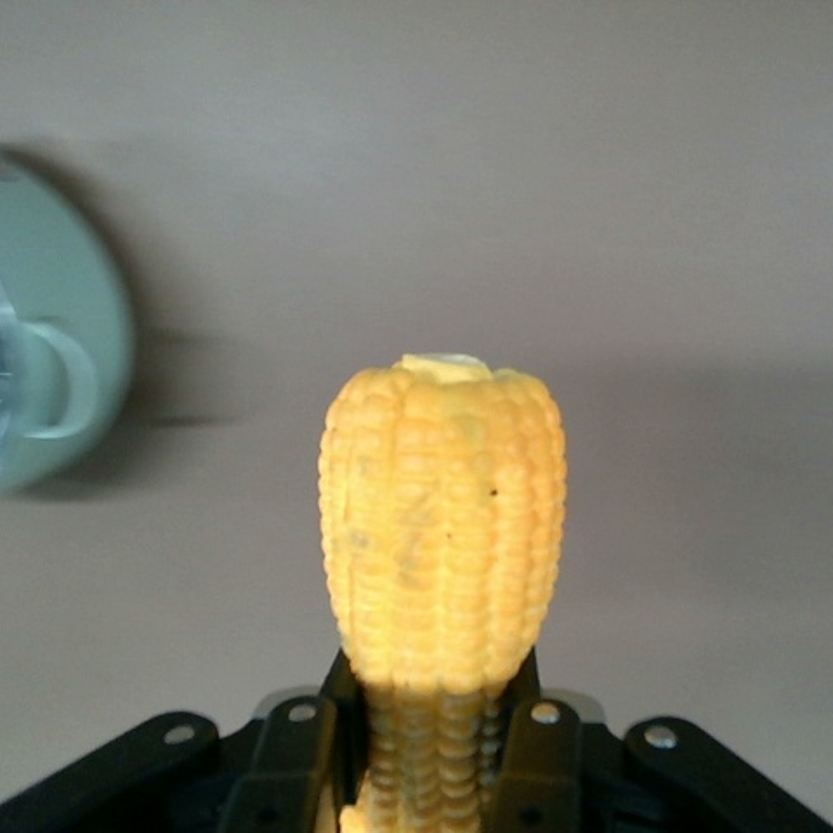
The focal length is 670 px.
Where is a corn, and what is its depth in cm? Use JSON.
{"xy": [443, 450], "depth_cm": 11.9}
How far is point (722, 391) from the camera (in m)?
0.500
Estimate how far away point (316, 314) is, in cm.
50.2
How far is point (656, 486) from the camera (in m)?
0.523
